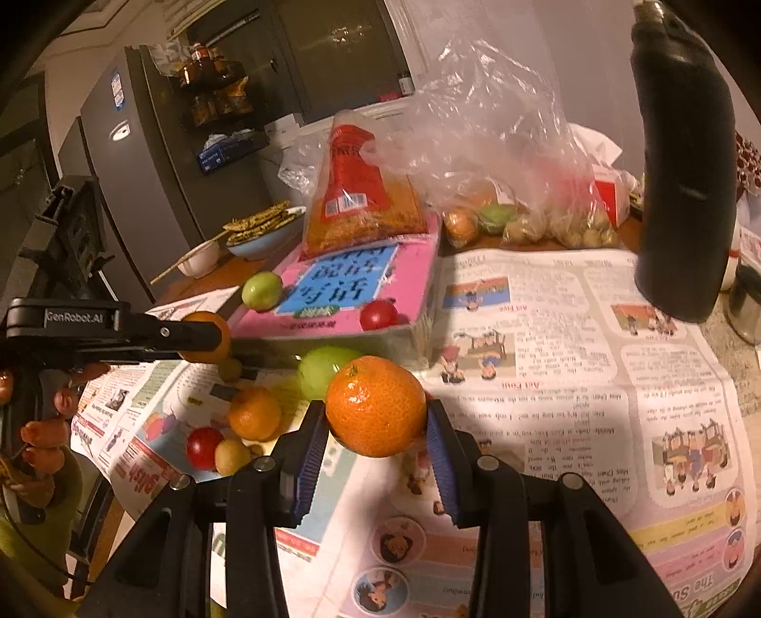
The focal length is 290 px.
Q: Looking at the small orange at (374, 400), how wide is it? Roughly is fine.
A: Maybe 0.04 meters.
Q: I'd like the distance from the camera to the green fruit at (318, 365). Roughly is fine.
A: About 0.17 meters.
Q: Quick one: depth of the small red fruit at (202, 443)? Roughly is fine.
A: 0.16 meters from the camera.
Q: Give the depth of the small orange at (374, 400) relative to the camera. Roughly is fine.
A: I'd estimate 0.10 meters.
